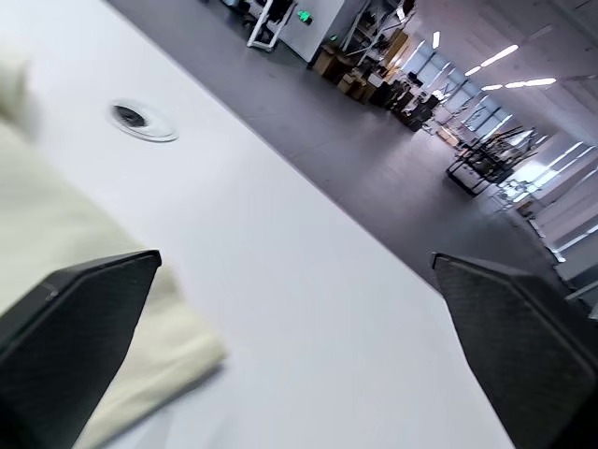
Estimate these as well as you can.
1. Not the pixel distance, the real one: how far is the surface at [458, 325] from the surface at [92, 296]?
98 mm
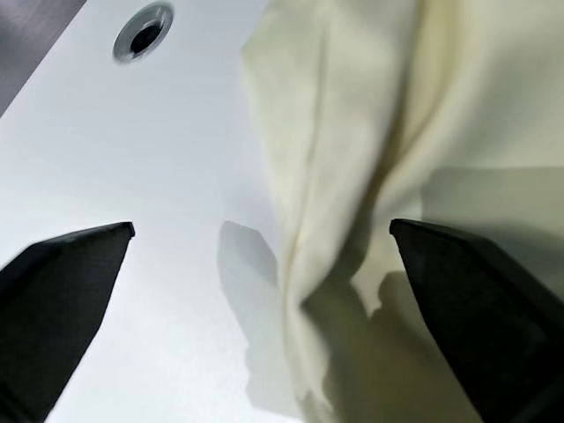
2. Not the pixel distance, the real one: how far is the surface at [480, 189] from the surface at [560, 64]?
67 mm
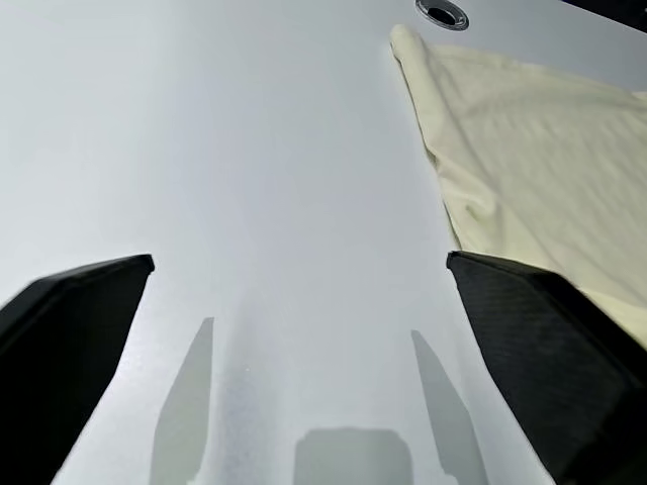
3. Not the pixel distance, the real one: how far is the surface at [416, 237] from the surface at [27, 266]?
197 mm
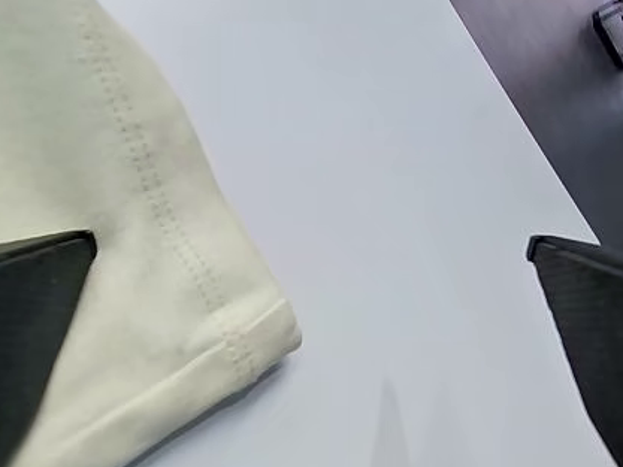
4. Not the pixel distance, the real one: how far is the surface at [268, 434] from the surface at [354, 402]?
32 mm
